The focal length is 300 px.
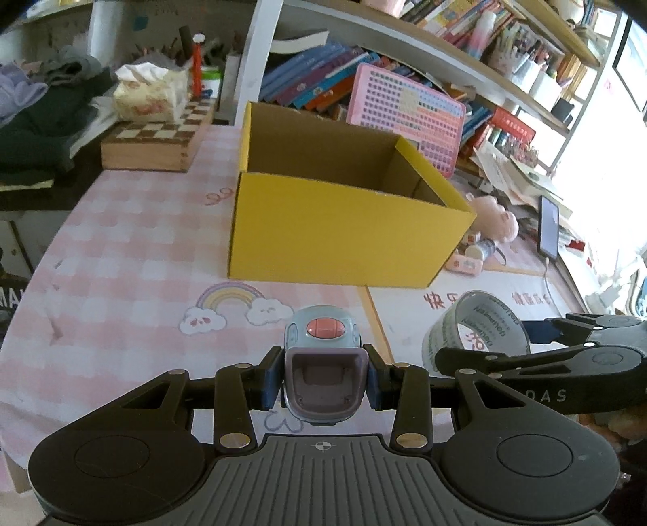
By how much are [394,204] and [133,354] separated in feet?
0.842

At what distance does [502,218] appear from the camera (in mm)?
453

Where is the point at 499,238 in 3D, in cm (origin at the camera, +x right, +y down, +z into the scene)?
(30.7, -7.1, 46.5)

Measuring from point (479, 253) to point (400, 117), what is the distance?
394mm

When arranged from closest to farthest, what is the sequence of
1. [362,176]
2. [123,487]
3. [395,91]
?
1. [123,487]
2. [362,176]
3. [395,91]

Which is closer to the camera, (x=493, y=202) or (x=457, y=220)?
(x=457, y=220)

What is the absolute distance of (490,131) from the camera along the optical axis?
0.804 m

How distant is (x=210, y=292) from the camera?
0.271m

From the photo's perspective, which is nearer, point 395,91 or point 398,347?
point 398,347

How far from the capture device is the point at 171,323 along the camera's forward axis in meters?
0.236

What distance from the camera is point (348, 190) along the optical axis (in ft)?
0.778

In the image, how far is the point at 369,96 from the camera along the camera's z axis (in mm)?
582

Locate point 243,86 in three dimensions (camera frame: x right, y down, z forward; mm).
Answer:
(-164, -389, 506)

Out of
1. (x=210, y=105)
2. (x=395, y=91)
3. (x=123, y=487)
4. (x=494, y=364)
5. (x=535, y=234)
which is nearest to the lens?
(x=123, y=487)

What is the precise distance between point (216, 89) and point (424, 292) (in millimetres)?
609

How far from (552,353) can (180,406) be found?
172 millimetres

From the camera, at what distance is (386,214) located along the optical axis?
26.4 centimetres

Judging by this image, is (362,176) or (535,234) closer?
(362,176)

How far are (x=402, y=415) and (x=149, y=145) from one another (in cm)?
44.9

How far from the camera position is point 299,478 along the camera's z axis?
0.049 meters

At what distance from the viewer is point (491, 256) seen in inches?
19.61

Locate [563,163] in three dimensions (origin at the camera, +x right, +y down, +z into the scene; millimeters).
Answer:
(809, -391, 726)

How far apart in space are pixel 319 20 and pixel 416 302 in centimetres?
79.7
